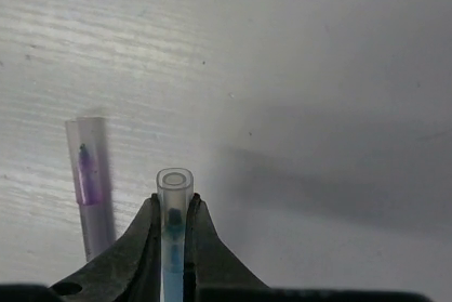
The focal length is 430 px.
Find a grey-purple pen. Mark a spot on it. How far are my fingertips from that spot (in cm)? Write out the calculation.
Where the fingertips would meet: pixel (175, 208), depth ~ 14.9 cm
Grey-purple pen: pixel (88, 144), depth ~ 18.8 cm
Forward = object depth - fingertip depth = 18.8 - 14.9 = 3.9 cm
Right of the fingertips ~ -4.0 cm
Down from the fingertips ~ -2.3 cm
Distance = sqrt(forward**2 + right**2 + down**2) = sqrt(3.9**2 + (-4.0)**2 + (-2.3)**2) = 6.0 cm
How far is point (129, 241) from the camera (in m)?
0.103
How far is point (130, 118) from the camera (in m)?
0.183
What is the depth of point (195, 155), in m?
0.182
